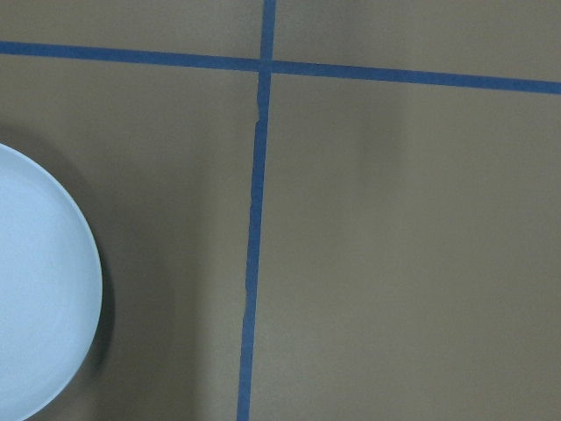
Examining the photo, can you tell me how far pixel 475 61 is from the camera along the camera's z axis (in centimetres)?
33.6

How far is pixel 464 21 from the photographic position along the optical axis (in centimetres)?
33.5

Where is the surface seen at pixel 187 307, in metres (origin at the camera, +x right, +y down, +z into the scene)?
(-0.077, 0.080, 0.332)

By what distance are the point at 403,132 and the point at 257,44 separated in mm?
140

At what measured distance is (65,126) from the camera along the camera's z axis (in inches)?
12.79

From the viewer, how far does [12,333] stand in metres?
0.33

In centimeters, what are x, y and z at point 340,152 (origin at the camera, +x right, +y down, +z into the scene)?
(4.9, -4.7, 33.4)

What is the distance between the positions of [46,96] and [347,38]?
24.7 centimetres

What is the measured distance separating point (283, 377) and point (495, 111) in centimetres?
28.3

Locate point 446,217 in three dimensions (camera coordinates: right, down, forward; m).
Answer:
(0.138, 0.007, 0.339)

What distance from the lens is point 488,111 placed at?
0.34 metres

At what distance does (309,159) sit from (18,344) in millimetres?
279

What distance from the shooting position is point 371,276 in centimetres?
33.8

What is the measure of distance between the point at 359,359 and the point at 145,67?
297 mm

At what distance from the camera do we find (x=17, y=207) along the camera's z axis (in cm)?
32.2

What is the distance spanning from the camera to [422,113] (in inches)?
13.21

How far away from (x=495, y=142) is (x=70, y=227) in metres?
0.35

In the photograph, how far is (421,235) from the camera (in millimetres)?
338
